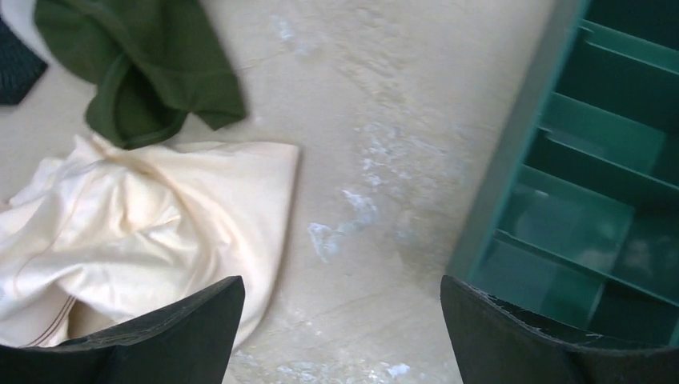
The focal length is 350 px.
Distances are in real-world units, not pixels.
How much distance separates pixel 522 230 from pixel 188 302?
235 mm

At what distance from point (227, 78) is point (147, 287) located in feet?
0.524

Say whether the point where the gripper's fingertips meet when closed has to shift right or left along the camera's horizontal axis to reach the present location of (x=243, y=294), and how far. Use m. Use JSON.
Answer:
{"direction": "left", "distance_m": 0.040}

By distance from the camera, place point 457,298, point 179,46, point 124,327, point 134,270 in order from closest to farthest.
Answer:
1. point 124,327
2. point 457,298
3. point 134,270
4. point 179,46

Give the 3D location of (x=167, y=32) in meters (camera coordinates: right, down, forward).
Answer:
(-0.127, -0.117, 0.246)

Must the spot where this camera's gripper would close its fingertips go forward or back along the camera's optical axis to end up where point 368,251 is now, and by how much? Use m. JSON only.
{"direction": "forward", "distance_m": 0.122}

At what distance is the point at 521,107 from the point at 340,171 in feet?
0.437

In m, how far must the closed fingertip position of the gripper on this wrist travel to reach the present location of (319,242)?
0.127

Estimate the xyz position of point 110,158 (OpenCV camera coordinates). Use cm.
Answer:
(-18.8, -3.1, 27.5)

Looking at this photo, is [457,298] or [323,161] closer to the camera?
[457,298]

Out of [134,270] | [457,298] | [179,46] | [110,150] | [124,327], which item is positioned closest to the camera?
[124,327]

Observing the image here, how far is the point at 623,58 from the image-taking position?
0.197 m

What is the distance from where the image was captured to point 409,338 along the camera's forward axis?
0.263m

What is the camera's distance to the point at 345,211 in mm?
271

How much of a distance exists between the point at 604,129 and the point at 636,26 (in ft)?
0.246

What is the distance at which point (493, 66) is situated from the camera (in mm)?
266

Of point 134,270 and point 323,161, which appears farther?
point 323,161

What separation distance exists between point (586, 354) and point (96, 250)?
27.0cm

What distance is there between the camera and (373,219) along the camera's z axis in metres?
0.269

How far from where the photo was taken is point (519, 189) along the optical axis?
0.846ft

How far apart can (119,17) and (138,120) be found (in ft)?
0.226

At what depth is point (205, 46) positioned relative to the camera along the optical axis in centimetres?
26.4

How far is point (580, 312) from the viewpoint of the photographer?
0.820ft

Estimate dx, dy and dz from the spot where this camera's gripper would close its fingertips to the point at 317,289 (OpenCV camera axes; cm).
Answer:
(-2.0, 3.6, 12.4)

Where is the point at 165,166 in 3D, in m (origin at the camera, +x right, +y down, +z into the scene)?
(-0.144, -0.024, 0.276)

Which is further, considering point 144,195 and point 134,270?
point 144,195

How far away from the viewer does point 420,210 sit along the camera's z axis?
266mm
